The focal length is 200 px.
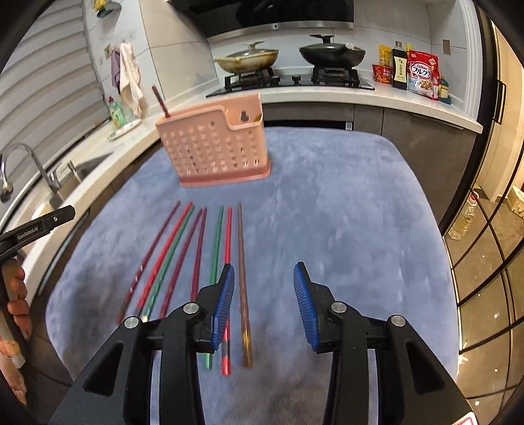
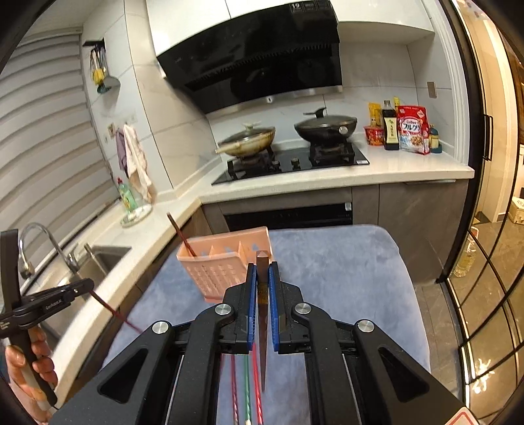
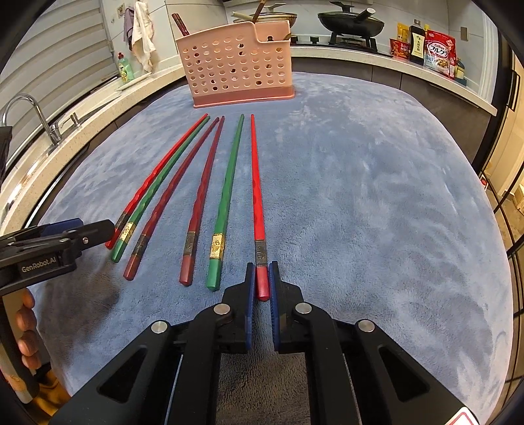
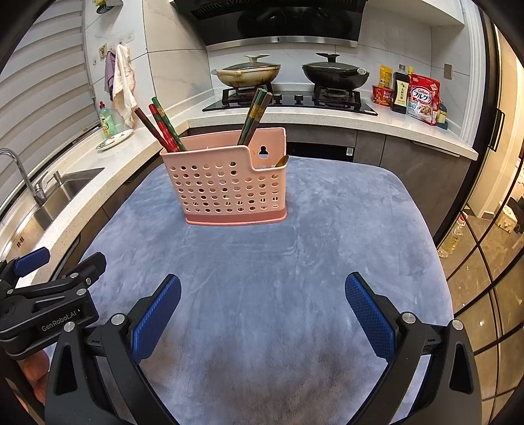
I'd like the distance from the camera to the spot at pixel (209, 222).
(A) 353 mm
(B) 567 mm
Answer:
A
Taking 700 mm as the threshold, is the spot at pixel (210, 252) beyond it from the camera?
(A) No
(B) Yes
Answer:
A
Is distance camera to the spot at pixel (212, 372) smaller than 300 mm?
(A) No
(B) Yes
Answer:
B
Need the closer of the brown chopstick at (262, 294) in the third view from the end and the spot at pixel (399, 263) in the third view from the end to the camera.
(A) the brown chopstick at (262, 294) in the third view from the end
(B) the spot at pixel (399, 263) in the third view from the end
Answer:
A
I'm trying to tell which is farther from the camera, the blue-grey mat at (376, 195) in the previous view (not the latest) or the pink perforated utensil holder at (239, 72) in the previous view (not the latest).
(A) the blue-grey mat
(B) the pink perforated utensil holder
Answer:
B
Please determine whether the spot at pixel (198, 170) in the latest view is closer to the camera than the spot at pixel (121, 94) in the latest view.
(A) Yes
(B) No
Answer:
A
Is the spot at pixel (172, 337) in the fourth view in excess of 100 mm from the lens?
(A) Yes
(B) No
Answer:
A
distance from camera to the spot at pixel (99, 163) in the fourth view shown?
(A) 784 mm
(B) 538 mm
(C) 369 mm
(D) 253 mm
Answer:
B
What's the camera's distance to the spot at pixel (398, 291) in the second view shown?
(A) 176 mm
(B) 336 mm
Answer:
B
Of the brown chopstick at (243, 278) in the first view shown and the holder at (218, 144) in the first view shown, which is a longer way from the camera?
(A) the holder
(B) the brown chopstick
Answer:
A
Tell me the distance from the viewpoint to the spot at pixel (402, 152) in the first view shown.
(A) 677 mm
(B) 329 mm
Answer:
A
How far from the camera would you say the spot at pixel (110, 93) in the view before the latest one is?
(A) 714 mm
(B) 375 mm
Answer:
A
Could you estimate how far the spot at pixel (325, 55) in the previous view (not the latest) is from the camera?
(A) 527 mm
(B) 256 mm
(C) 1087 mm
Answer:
A
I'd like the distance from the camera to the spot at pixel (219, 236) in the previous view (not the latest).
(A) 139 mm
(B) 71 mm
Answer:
A
